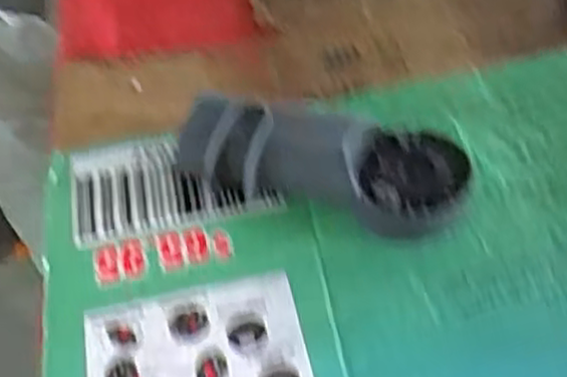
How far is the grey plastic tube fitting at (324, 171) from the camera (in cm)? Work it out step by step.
Edge pixels: (178, 136), (464, 194)
Real size ≈ 16.5 cm
Size in the image = √((464 − 178)² + (194 − 136)²) = 292 px
Focal length ≈ 740 px
Depth = focal length × real size / size in the image = 740 × 16.5 / 292 = 41.8 cm
